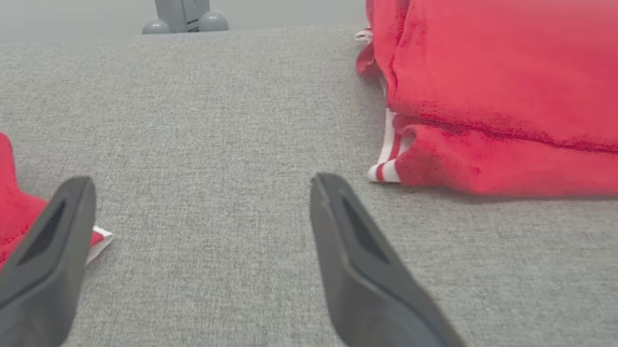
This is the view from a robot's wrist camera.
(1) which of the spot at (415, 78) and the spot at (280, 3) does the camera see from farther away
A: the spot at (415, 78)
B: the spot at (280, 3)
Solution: B
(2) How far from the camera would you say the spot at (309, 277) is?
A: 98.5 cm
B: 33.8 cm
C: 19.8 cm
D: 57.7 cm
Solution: C
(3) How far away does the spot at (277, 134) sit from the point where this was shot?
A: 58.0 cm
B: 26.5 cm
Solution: B
